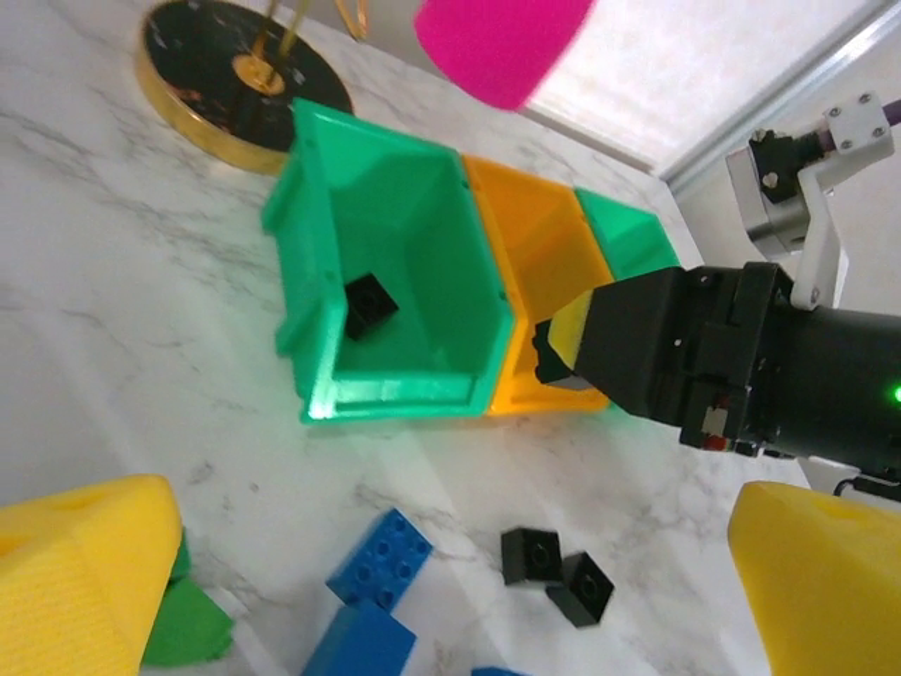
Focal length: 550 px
Smaller in real life: the blue brick seen at (376,573) or the green bin seen at (370,197)? Answer: blue brick
If the blue brick seen at (376,573) were picked up and set down at the orange bin seen at (542,240), which way would it have moved across the image: left or right? Answer: right
Taking the blue brick seen at (376,573) as the reference, is the green bin seen at (370,197) closer or farther from the camera's point of view? Answer: farther
With respect to the orange bin seen at (542,240), is the green bin seen at (370,197) on the right or the left as seen in the photo? Answer: left
Direction in the image for moving the orange bin seen at (542,240) to the blue brick seen at (376,573)? Answer up or down. Answer: down
In the image, is the blue brick seen at (376,573) down or up with respect to the green bin seen at (370,197)? Answer: down
Which way, closer to the camera or farther from it, must the blue brick seen at (376,573) be carried to arrive at the orange bin seen at (542,240)? Answer: farther
